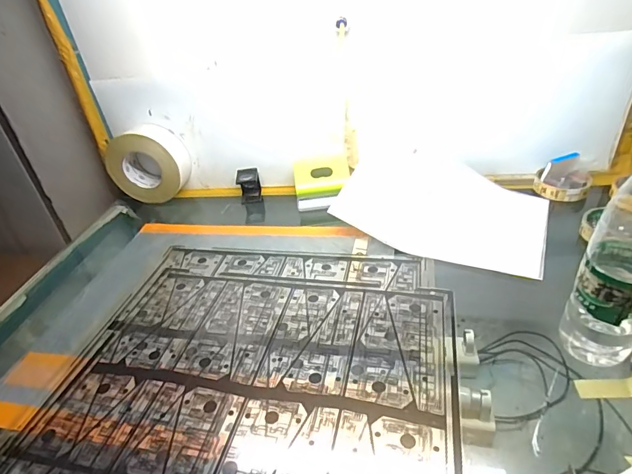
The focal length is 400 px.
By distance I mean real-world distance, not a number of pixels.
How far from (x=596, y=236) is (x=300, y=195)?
45.8 centimetres

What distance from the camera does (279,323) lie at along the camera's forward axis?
0.495 metres

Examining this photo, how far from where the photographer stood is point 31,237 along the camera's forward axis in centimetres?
117.9

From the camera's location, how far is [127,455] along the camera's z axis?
375mm

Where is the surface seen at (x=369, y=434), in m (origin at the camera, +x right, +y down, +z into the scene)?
(0.049, 0.180, 0.366)

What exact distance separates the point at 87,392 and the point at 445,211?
0.543m

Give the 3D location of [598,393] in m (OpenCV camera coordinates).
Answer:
(0.264, 0.146, 0.375)

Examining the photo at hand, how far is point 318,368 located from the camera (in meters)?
0.434

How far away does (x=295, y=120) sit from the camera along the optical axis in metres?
0.797

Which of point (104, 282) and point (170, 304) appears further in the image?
point (104, 282)

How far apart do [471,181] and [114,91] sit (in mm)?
685

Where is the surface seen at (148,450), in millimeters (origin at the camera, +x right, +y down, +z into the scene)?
(-157, 201, 378)

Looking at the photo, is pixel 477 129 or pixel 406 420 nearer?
pixel 406 420

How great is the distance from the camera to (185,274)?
0.598 m

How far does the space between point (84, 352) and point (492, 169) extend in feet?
2.322

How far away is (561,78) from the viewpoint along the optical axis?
2.279 ft

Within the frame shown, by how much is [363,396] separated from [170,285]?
1.071ft

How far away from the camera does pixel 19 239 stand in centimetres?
115.6

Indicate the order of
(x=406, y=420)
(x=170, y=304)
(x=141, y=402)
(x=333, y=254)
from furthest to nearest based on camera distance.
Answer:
(x=333, y=254), (x=170, y=304), (x=141, y=402), (x=406, y=420)

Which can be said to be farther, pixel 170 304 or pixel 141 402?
pixel 170 304

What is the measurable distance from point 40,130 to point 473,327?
998mm

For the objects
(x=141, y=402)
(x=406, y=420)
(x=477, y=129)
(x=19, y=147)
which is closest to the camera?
(x=406, y=420)

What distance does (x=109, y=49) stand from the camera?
2.449 feet
